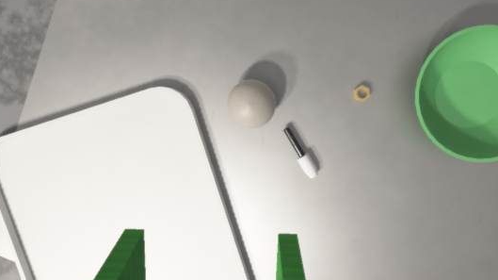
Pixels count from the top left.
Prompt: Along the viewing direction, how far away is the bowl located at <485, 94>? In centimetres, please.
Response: 39.0 cm

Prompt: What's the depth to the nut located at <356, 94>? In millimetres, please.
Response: 396 mm

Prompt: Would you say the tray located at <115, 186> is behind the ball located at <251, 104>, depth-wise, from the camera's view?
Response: yes

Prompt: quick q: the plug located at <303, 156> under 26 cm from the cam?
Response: no

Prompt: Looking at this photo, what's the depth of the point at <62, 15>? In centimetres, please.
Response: 41.6 cm

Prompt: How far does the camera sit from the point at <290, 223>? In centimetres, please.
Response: 42.0 cm

